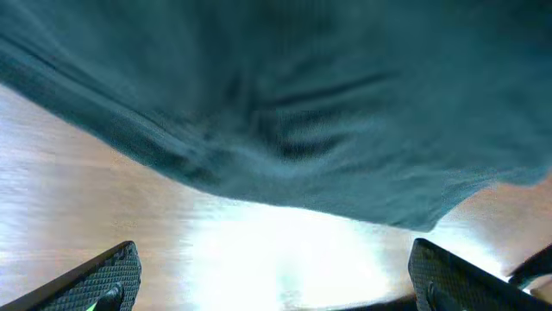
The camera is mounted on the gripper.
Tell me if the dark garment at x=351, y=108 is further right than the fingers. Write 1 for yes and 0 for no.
1
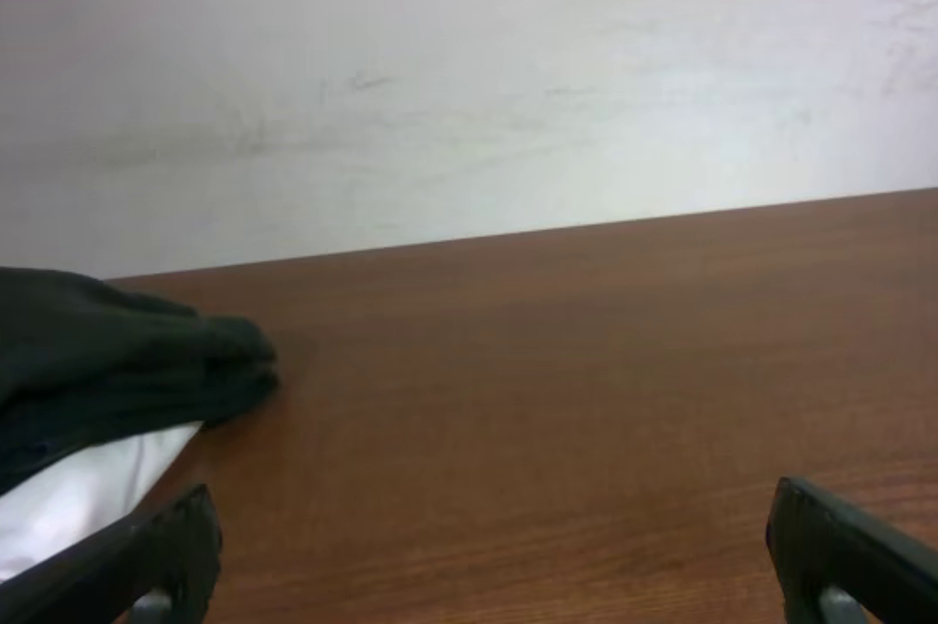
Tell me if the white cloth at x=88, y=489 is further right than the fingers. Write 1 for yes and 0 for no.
0
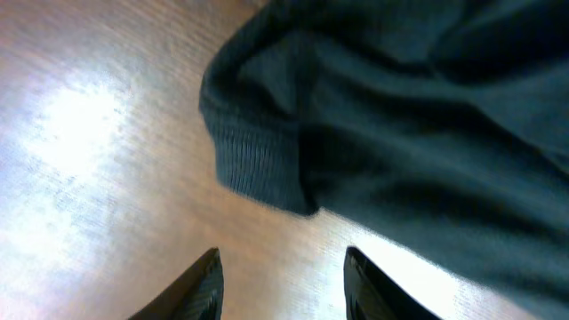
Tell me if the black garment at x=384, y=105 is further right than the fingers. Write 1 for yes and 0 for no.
1
